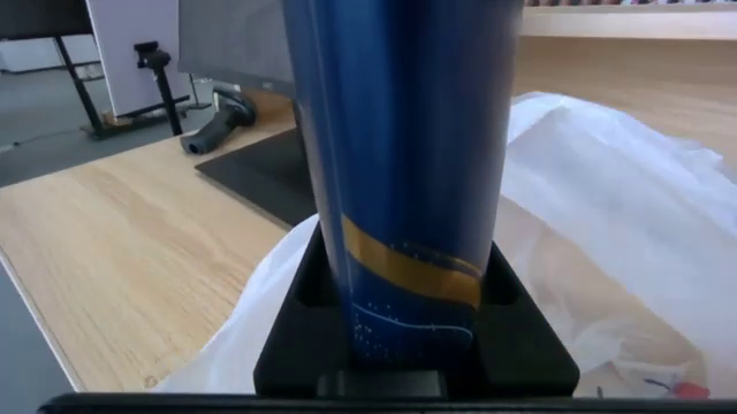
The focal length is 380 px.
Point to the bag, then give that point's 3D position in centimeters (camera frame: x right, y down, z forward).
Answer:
(623,207), at (11.2, -0.1, 16.2)

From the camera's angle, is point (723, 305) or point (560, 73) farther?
point (560, 73)

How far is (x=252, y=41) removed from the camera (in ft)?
1.313

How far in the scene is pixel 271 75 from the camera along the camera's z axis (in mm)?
387

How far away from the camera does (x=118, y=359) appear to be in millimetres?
254

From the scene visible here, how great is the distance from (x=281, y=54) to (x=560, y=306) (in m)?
0.326

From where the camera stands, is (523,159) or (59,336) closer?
(523,159)

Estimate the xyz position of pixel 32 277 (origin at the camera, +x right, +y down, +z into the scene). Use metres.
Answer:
(-0.302, 0.060, 0.336)

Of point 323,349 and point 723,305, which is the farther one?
point 723,305

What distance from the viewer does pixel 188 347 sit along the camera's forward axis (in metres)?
0.260

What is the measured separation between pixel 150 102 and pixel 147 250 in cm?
66.1

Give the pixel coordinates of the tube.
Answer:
(402,150)

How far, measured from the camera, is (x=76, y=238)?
38.4 centimetres

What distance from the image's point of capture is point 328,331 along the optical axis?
73 millimetres

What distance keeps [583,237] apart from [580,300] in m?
0.083

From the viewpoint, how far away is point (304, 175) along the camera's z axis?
0.457 meters

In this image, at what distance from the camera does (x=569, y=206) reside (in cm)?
17.2

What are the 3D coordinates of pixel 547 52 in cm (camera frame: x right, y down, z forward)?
(19.8, -17.4, 40.7)

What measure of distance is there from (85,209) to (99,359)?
0.828 feet
